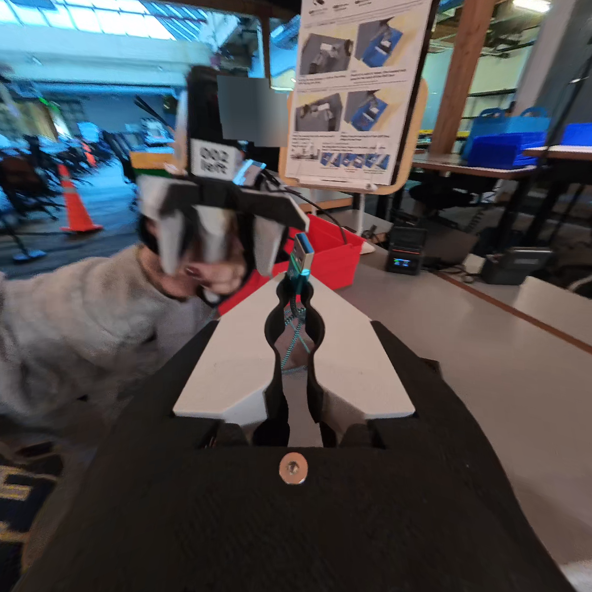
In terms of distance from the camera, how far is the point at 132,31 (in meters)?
4.91

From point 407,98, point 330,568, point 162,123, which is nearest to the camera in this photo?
point 330,568

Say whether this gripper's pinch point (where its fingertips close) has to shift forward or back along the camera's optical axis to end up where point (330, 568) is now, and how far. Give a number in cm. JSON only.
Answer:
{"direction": "back", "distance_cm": 11.5}

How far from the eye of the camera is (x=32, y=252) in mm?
2452

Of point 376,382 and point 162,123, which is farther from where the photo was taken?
point 162,123

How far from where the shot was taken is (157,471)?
0.05 meters

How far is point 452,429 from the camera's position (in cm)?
6.0

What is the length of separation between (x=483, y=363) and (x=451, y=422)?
377mm

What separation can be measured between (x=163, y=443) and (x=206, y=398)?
1.4 cm

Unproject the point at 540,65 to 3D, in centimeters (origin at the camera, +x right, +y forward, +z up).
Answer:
(263.0, 267.3, 248.1)

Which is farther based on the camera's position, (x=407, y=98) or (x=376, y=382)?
(x=407, y=98)

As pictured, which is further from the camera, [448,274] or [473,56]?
[473,56]

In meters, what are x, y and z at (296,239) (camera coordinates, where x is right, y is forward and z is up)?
(0.000, 0.110, 0.025)

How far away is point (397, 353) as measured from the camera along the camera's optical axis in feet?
0.27

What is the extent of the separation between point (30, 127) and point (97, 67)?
5.884 feet

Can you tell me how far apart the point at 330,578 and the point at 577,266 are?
276.3 centimetres

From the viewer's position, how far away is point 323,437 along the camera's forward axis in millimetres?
274

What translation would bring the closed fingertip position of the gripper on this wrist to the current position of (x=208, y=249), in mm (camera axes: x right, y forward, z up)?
(-74, 59, 26)

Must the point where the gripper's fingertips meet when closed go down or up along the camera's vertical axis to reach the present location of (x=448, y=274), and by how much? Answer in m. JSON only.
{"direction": "up", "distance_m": 0.034}

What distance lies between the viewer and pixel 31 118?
16.146 feet

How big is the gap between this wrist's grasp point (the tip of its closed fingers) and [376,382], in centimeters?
9.3

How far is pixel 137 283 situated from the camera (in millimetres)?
256

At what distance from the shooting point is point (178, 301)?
0.903 feet

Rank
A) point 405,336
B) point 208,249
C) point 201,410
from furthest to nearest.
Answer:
point 405,336
point 208,249
point 201,410

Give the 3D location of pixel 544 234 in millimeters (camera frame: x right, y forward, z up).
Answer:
(2534, 2531, 630)

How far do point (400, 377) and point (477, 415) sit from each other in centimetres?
30.8

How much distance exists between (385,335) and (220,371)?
2.26 inches
